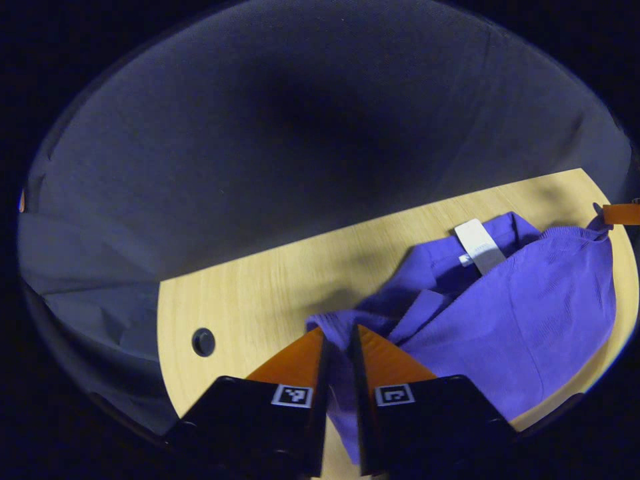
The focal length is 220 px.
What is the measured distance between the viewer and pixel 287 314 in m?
0.25

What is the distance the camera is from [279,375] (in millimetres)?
80

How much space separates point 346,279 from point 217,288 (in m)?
0.21

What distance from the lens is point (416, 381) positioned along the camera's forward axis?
2.65 inches

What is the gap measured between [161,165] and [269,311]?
23.0cm

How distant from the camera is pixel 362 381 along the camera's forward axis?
7.6 centimetres

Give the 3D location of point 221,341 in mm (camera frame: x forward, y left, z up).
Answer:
(258, 148, -166)

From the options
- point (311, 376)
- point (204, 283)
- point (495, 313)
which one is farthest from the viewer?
point (204, 283)

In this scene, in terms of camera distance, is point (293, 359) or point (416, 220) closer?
point (293, 359)

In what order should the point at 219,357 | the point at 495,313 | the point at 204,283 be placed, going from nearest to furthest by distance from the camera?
the point at 495,313, the point at 219,357, the point at 204,283

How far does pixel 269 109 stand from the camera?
0.363 ft

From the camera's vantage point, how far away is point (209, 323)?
27.9 cm

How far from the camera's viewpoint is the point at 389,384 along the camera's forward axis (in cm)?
6.8

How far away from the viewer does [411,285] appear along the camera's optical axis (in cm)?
21.0

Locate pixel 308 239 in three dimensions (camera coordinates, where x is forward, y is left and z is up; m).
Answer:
(0.298, 0.016, 0.001)

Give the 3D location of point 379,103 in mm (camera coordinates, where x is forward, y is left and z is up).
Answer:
(118, -39, 111)

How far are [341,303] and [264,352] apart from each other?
0.12 m

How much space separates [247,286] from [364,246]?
178 mm

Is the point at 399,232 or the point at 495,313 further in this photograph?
the point at 399,232

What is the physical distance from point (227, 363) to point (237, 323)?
0.241ft

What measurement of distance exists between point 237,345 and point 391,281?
22.7 centimetres

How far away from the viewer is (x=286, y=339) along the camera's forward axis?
0.774 ft

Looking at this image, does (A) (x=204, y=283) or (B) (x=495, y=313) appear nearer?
(B) (x=495, y=313)
